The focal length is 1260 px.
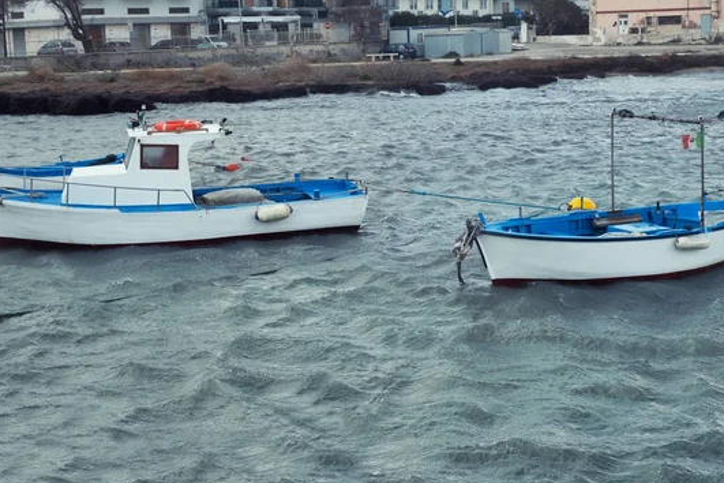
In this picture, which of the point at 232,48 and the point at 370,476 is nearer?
the point at 370,476

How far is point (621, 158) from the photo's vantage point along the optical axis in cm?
3612

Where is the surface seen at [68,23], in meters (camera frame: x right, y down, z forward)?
(-17.49, -12.98, 75.23)

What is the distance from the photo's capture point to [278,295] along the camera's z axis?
2128 centimetres

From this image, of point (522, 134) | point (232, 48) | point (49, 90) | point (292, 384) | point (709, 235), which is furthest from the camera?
point (232, 48)

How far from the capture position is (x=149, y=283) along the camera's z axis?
22191 mm

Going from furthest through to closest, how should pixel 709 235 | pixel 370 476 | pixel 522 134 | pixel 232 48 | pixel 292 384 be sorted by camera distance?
pixel 232 48 → pixel 522 134 → pixel 709 235 → pixel 292 384 → pixel 370 476

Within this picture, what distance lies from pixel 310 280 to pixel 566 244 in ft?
15.5

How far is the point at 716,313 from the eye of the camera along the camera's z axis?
1948 cm

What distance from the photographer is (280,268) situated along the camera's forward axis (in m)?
23.2

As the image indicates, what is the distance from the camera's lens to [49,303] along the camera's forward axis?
21068mm

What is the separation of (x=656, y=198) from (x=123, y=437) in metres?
17.2

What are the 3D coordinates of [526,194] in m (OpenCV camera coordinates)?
(3.91, -1.12, 29.90)

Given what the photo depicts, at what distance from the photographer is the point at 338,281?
22096mm

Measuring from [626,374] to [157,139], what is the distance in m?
11.5

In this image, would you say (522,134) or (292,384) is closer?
(292,384)

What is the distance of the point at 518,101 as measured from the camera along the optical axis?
5551 centimetres

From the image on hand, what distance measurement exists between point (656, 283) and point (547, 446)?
720 cm

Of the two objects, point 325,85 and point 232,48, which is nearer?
point 325,85

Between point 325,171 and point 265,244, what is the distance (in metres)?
10.5

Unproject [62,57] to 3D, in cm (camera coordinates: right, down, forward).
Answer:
(-1571, -961, 6605)

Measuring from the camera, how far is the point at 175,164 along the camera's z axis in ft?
80.7

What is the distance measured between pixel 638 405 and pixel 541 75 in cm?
5239
